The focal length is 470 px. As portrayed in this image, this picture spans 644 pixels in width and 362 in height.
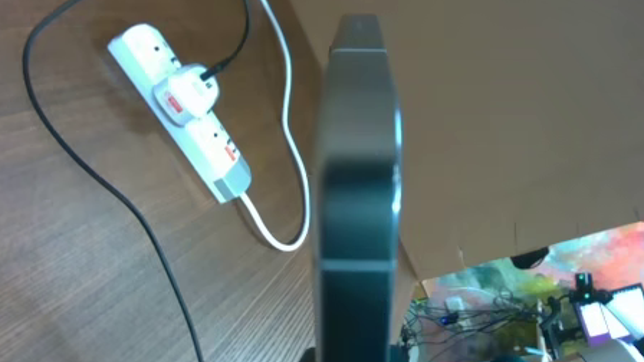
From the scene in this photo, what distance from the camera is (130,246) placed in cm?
43.4

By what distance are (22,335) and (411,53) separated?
688 millimetres

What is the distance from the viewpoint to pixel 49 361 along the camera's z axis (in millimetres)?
345

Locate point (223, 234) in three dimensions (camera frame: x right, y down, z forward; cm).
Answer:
(-11.2, 6.2, 54.1)

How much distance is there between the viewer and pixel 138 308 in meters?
0.419

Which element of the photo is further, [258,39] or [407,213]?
[407,213]

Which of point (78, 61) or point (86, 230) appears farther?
point (78, 61)

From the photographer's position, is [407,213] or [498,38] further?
[407,213]

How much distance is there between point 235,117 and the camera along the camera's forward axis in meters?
0.630

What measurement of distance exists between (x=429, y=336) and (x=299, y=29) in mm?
1983

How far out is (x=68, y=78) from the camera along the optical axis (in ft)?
1.445

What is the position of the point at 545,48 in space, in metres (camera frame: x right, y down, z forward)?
(0.361, -0.215, 0.738)

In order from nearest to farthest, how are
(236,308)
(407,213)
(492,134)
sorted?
1. (236,308)
2. (492,134)
3. (407,213)

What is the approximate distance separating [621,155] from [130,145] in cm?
75.4

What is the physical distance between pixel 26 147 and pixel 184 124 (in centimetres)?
15.2

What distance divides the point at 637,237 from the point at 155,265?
2.213 meters

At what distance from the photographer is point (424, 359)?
7.770 ft

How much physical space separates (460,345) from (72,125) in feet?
7.539

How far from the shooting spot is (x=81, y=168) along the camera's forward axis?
420mm

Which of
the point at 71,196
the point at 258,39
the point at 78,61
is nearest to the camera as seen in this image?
the point at 71,196

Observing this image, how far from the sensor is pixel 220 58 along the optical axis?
64.9 cm

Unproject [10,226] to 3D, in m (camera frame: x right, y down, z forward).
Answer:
(-0.230, 0.034, 0.357)

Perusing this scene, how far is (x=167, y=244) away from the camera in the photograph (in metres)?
0.470
